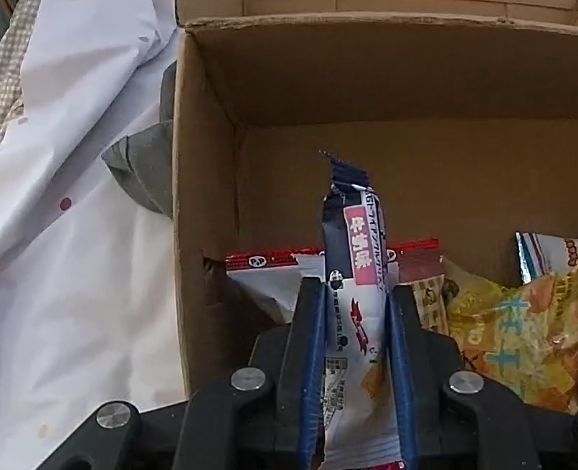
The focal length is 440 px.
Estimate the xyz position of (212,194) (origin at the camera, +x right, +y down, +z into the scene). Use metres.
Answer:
(-0.033, -0.017, 0.186)

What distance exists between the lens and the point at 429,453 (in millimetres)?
67

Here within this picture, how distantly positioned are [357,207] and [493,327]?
0.104 m

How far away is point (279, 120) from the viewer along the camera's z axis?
0.239 m

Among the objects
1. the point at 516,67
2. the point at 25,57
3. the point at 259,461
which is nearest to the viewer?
the point at 259,461

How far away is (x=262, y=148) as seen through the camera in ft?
0.806

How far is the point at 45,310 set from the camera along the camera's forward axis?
0.842 ft

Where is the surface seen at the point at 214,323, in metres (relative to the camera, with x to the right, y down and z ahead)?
(-0.029, 0.034, 0.168)

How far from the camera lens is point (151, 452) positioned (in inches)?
2.81

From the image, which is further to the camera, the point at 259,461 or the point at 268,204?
the point at 268,204

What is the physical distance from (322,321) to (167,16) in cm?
39.0

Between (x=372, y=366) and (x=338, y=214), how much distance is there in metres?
0.043

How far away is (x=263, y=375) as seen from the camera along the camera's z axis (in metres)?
0.086

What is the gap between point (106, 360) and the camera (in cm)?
24.2

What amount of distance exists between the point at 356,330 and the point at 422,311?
77 millimetres

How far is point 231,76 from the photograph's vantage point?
18.5 centimetres

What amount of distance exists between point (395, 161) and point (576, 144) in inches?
4.89

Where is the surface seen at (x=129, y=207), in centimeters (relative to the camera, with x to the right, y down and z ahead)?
(-11.0, -1.7, 28.9)

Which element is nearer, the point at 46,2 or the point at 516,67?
the point at 516,67

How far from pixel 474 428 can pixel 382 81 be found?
16.5cm

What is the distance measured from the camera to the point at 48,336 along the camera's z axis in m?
0.249

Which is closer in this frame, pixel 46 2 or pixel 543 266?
pixel 543 266

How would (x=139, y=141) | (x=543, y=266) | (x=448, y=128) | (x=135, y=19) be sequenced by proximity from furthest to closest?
(x=135, y=19)
(x=139, y=141)
(x=448, y=128)
(x=543, y=266)
